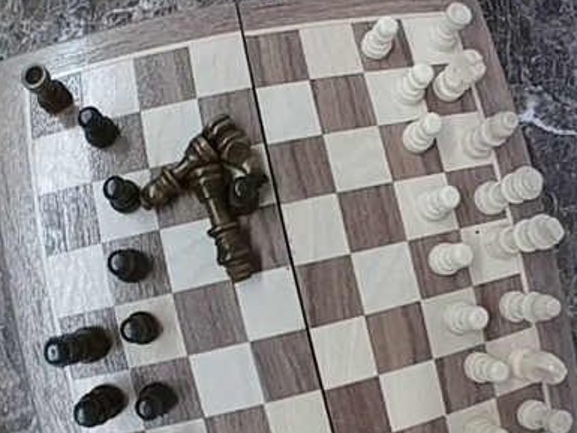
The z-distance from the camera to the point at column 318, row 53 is 26.3 cm.
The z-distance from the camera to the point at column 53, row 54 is 25.2 cm.
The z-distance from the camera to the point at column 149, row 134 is 24.9 cm.
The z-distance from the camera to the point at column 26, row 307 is 23.0 cm.
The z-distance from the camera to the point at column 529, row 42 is 30.7 cm.
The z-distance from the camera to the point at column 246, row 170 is 23.4 cm.
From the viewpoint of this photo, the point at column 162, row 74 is 25.4 cm away.
